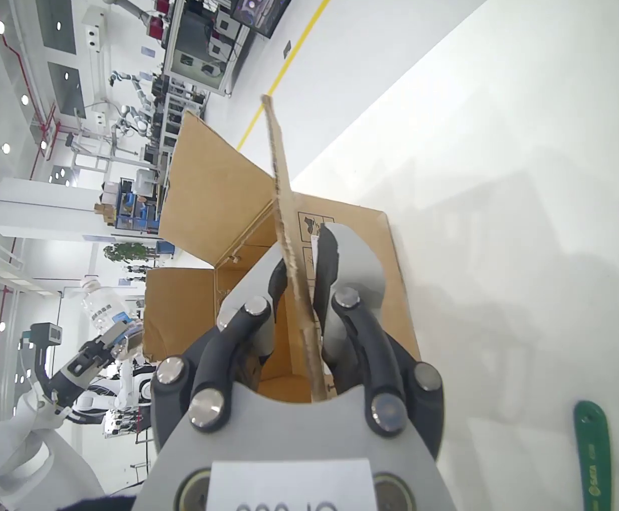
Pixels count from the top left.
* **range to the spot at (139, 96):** 411 centimeters
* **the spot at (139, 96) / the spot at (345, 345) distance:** 593 centimeters
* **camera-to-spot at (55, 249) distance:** 595 centimeters
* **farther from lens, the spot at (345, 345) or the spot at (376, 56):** the spot at (376, 56)
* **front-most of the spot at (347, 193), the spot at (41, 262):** the spot at (347, 193)
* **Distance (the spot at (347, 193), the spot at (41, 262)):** 906 centimeters
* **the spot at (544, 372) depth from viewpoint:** 19 centimeters
